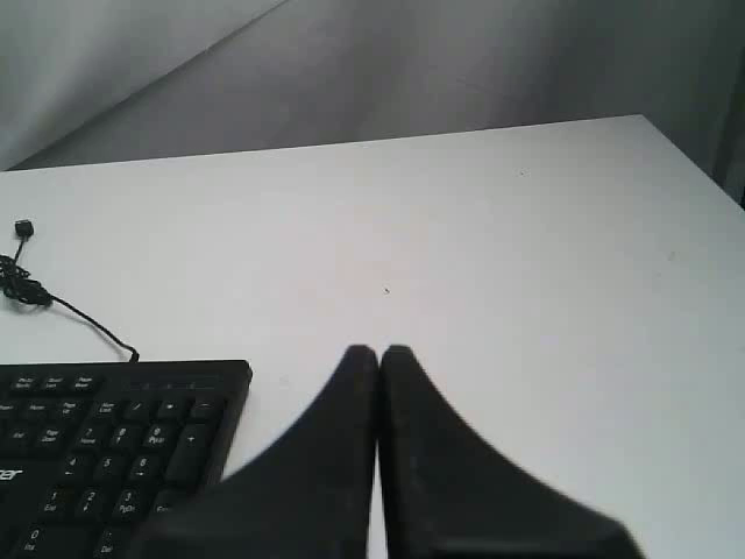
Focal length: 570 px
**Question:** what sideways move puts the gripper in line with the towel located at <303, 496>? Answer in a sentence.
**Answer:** I can't see the towel here.

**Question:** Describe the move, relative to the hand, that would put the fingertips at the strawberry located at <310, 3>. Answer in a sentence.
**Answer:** I can't answer that: there isn't a strawberry in the photo.

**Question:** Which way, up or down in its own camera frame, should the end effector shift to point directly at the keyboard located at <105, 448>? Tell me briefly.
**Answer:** In the picture, down.

